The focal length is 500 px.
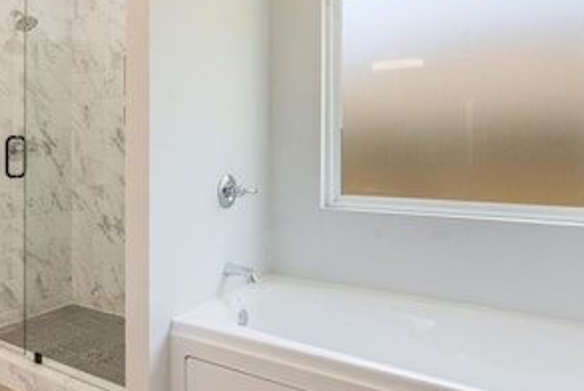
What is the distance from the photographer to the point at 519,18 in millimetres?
2458

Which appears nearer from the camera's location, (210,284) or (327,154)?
(210,284)

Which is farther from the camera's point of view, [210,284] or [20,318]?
[20,318]

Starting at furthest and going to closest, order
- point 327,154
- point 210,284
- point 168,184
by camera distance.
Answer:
point 327,154
point 210,284
point 168,184

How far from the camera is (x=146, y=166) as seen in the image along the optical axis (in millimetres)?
1868

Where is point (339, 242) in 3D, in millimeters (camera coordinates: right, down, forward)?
(206, 226, 2743)

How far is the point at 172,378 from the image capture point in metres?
2.09

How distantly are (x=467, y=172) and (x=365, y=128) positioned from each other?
0.51 metres

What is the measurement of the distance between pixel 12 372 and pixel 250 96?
186 cm

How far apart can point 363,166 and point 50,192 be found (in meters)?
1.96

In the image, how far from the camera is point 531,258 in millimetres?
2432

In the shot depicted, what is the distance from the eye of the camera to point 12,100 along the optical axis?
2884 millimetres

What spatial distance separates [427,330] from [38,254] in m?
2.29

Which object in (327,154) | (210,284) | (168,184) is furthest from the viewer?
(327,154)

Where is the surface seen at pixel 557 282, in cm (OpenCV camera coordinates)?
(104, 33, 240)

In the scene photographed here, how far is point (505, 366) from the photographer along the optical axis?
236cm

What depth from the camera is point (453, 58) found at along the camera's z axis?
8.42 ft

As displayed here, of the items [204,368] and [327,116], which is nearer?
[204,368]

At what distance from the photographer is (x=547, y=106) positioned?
2.45 metres

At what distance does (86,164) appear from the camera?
3.11 meters

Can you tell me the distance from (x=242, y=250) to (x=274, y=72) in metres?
0.99

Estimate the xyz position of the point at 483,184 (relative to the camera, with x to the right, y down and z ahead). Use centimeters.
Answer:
(83, -7, 257)

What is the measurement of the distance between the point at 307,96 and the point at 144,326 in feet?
4.82
